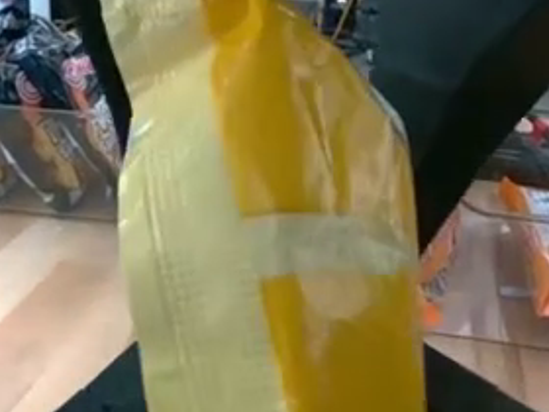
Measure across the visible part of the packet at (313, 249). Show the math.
Actual size ≈ 3.4 cm
Edges: (122, 266), (417, 240)
Size in the image = √((417 - 122)² + (266 - 240)²) = 296 px
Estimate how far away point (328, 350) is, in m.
0.065
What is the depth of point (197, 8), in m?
0.074
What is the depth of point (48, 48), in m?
0.460
